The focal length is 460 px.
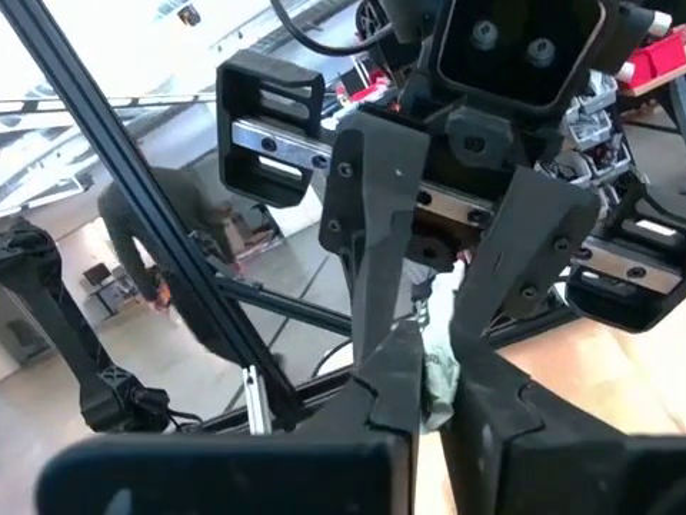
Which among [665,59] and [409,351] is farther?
[665,59]

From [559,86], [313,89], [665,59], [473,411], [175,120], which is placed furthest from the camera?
[175,120]

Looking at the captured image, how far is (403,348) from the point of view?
0.287ft

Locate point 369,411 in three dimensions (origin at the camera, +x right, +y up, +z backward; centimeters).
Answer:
(0.4, -2.1, -6.3)

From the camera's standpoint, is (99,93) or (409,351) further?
(99,93)

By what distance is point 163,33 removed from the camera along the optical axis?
4414 millimetres

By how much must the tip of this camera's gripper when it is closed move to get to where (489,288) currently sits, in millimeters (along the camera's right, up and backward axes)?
(23, 10, -20)

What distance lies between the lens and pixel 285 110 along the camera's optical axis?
0.589 feet

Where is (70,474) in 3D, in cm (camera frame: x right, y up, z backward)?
(-2.1, -1.7, -3.7)

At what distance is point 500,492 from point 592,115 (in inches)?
84.45

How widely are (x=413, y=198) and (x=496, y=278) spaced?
1.40 inches

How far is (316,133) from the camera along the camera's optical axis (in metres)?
0.179

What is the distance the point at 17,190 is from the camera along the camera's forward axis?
15.245ft

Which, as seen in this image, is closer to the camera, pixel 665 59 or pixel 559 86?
pixel 559 86

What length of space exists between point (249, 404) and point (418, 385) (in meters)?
0.575

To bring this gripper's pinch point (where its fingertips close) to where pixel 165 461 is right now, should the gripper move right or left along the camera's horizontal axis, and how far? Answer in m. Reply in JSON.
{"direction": "left", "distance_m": 0.032}

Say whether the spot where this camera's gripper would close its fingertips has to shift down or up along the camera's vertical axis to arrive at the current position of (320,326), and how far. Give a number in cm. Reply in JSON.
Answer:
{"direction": "down", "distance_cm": 6.8}

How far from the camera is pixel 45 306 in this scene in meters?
0.631

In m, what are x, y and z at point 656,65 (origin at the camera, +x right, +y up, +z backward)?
(1.247, 0.765, -1.734)

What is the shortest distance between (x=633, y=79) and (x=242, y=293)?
191.8 cm

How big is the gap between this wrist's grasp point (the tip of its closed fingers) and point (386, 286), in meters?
0.026

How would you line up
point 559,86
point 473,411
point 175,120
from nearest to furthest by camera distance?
point 473,411 < point 559,86 < point 175,120

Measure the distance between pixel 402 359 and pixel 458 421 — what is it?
1.5 centimetres

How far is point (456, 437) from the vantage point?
3.16 inches

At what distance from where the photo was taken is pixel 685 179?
220.8cm

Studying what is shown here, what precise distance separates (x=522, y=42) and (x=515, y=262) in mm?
73

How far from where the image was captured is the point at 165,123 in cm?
484.5
